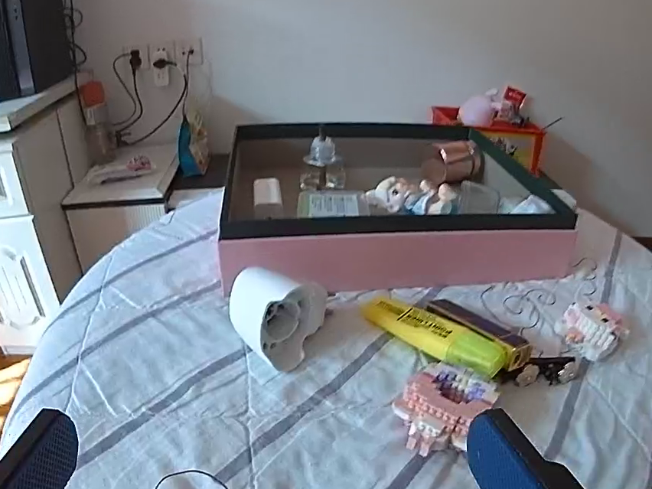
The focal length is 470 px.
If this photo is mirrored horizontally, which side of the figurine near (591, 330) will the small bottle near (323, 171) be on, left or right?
right

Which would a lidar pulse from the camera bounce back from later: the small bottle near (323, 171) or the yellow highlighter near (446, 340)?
the small bottle

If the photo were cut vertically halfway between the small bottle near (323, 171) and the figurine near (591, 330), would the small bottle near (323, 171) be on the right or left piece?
left

